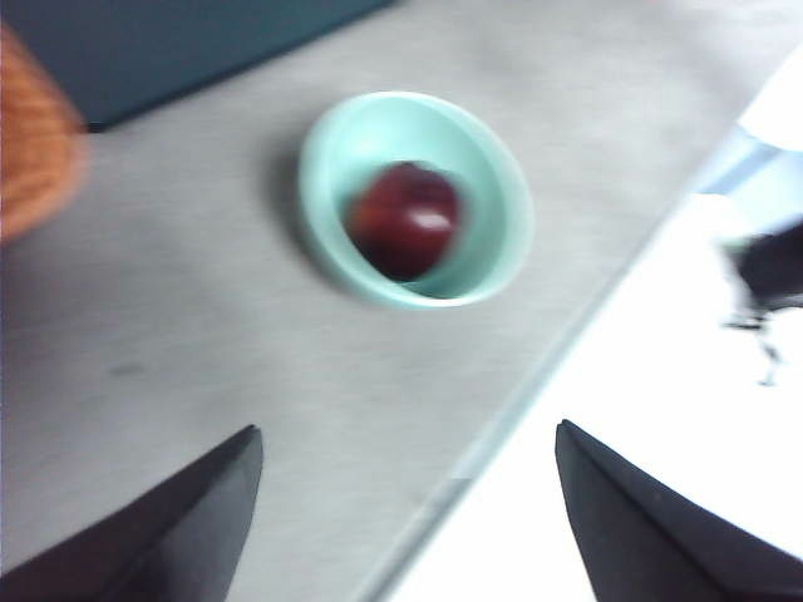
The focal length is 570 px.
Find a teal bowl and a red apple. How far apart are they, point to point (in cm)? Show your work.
Teal bowl: at (374, 131), depth ≈ 31.6 cm
Red apple: at (403, 222), depth ≈ 28.3 cm
Offset in the image plane ≈ 5.8 cm
Depth offset = 31.6 − 28.3 = 3.3 cm
Straight-line distance = √(offset in the image plane² + depth offset²) = √(5.8² + 3.3²) = 6.7 cm
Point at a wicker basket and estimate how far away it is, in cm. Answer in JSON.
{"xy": [43, 141], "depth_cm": 20.8}
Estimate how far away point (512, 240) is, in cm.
31.1
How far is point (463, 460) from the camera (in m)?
0.31
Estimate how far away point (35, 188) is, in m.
0.20
